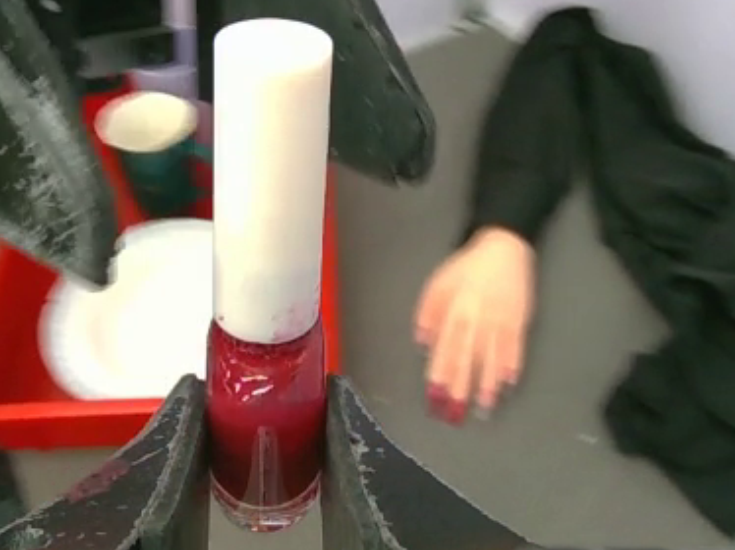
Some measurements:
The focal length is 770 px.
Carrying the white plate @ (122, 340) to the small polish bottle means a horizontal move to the right in the frame.
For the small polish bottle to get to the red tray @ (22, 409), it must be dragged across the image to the left.
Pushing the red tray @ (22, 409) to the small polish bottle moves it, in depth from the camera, closer
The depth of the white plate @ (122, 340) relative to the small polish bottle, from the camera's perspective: farther.
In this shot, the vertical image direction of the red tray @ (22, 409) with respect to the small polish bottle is down.
